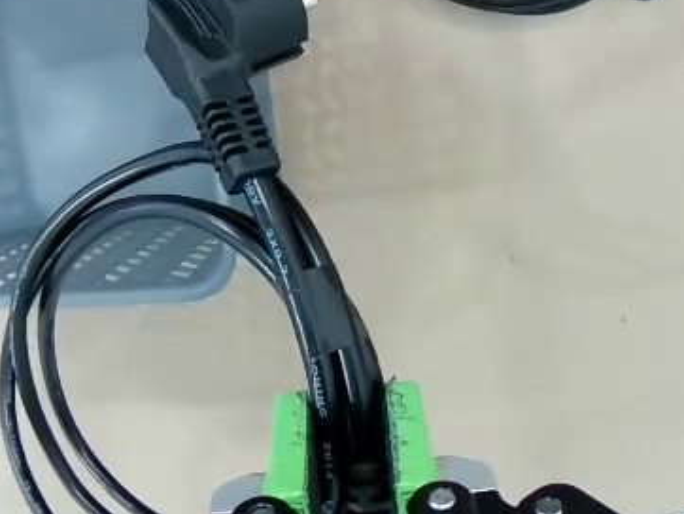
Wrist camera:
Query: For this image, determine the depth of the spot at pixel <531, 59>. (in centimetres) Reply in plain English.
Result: Around 36.1 centimeters.
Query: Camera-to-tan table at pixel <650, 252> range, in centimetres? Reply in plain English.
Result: 38.2 centimeters, roughly.
